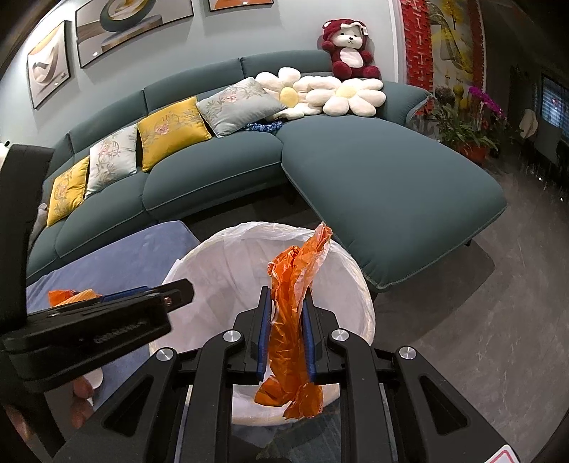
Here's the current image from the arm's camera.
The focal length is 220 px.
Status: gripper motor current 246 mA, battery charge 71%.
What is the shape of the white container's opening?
Round

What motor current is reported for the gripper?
246 mA

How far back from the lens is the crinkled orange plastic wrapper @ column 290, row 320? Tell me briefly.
Approximately 10.7 centimetres.

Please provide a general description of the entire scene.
The photo shows a living area with a dark green sectional sofa bearing yellow and patterned cushions, flower-shaped plush cushions and a red and white stuffed toy. In the foreground, black gripper fingers hold a crinkled orange item above a round white container. Framed pictures hang on the wall, and a potted plant with purple flowers stands in the background.

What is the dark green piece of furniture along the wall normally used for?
Sitting or lounging

